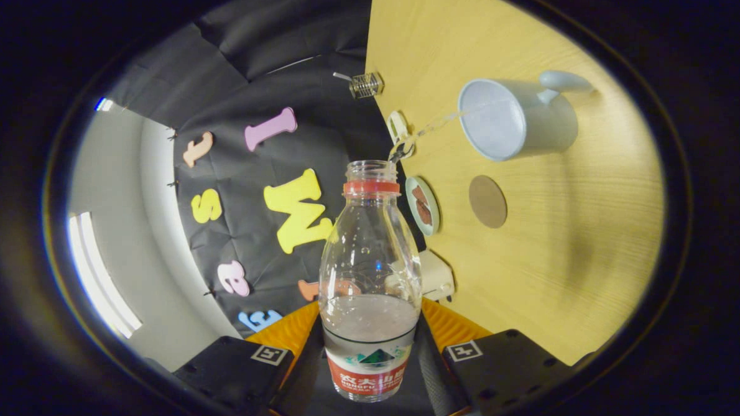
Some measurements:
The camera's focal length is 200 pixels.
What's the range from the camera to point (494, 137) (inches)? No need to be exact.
5 in.

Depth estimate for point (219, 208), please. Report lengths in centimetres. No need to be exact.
79 cm.

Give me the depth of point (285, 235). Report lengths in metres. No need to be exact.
0.83 m.

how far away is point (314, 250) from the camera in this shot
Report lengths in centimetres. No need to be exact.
84 cm.

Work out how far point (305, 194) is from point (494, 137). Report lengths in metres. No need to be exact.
0.80 m.

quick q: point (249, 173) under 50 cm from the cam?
No.

